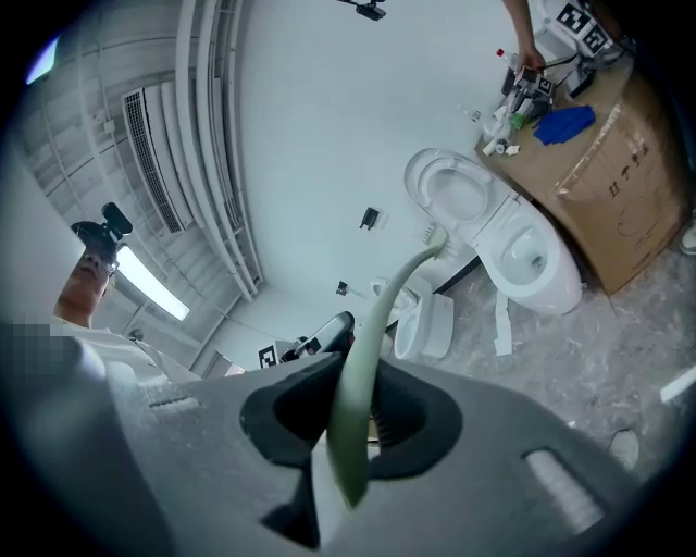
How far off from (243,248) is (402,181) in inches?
102.97

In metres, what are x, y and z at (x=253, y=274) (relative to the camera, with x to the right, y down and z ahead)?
(-1.874, 0.002, 2.898)

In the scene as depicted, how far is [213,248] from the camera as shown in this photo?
185.1cm

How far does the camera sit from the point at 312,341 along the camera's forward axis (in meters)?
0.249

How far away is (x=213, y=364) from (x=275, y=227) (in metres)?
2.806

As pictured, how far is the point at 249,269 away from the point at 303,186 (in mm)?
2198

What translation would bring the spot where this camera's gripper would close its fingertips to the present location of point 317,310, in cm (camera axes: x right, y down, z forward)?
(-63.1, 61.7, 287.6)

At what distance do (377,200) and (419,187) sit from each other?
494mm

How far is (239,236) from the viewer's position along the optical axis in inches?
87.70

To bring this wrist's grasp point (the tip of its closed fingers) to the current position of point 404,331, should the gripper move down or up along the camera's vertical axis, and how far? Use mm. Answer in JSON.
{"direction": "down", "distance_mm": 473}

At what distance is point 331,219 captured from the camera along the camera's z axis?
1.519 metres

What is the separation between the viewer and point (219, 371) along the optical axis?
2.268 meters

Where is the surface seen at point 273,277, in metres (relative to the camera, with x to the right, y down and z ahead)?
(-1.439, 0.062, 2.873)

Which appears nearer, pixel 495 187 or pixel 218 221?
pixel 495 187

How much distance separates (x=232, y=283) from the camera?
8.437 feet

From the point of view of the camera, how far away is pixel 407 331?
55.44 inches

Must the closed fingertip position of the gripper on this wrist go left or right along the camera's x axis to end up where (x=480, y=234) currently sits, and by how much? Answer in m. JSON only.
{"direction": "right", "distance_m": 0.720}

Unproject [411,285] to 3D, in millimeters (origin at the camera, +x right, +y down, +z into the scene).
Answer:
(523, 95, 1379)

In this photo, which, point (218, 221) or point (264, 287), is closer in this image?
point (218, 221)

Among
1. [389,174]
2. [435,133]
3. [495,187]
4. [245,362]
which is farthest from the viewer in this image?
[245,362]

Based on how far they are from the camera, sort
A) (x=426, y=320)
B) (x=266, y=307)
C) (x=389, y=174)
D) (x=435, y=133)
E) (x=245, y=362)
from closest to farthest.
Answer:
(x=435, y=133) < (x=389, y=174) < (x=426, y=320) < (x=245, y=362) < (x=266, y=307)

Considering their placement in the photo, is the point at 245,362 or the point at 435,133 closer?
the point at 435,133

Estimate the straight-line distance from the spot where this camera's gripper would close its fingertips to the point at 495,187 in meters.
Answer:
0.989

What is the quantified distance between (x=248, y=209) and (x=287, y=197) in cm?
72.8

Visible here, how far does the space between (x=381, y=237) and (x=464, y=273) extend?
0.905 metres

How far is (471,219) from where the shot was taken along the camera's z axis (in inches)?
28.83

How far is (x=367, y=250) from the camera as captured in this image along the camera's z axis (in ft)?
5.425
